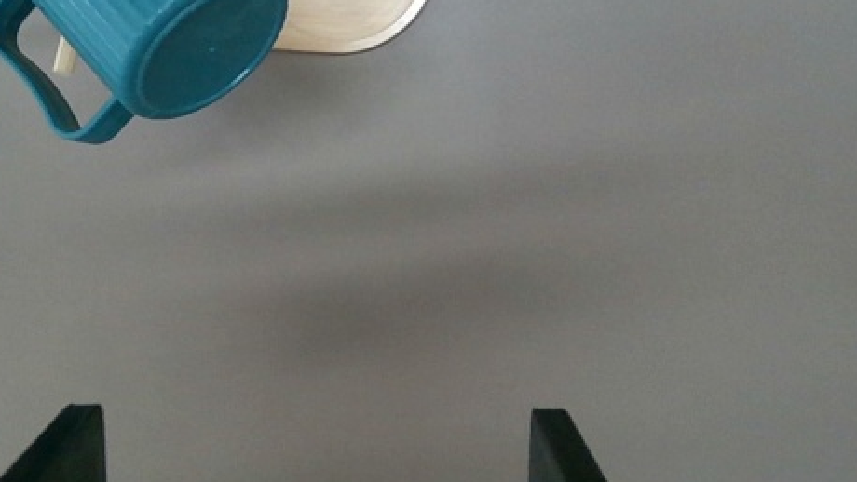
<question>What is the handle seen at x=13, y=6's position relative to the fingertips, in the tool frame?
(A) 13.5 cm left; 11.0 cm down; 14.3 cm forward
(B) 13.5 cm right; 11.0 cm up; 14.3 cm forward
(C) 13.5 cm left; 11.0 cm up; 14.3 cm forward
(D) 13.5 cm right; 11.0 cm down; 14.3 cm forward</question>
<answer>(C)</answer>
